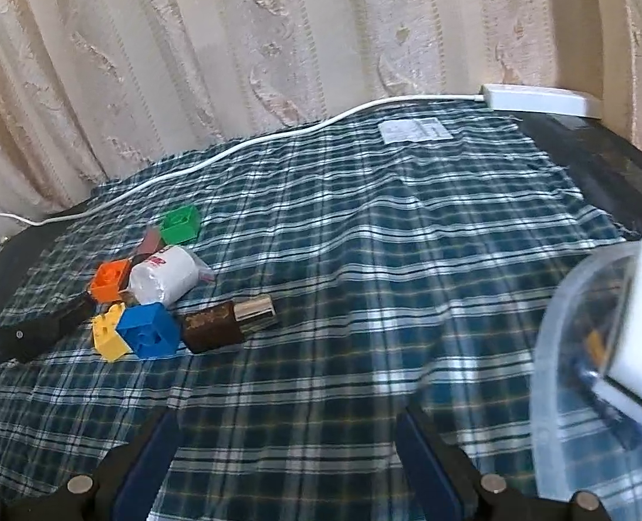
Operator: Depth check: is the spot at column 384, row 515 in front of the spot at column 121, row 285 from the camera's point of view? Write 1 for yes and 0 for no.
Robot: 1
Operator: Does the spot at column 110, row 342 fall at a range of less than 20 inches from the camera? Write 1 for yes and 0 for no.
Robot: 1
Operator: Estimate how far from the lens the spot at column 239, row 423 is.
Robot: 6.6 inches.
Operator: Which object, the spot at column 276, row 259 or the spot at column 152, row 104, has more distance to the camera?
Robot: The spot at column 152, row 104.
